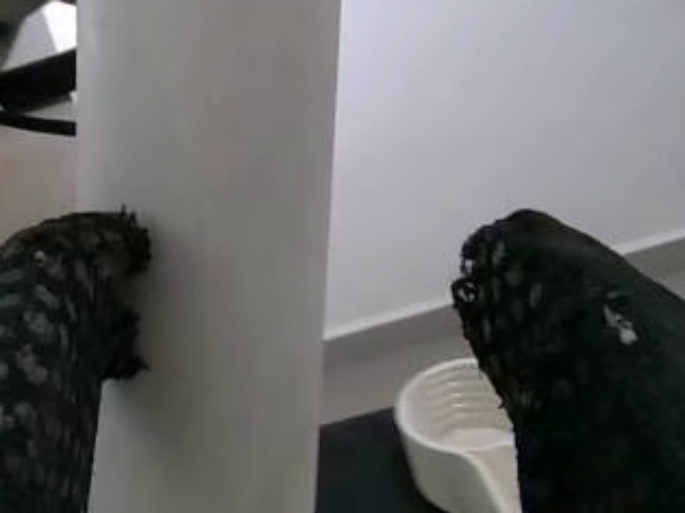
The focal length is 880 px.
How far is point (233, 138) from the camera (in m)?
0.107
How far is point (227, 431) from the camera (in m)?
0.107
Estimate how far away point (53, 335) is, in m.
0.075
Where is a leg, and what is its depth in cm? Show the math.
Location: (218, 220)
Endpoints: (79, 194), (329, 200)
Apparent size = √((329 - 79)² + (200 - 194)²) = 250 px
Actual size ≈ 3.3 cm
Depth = focal length · actual size / apparent size = 880 · 3.3 / 250 = 11.6 cm
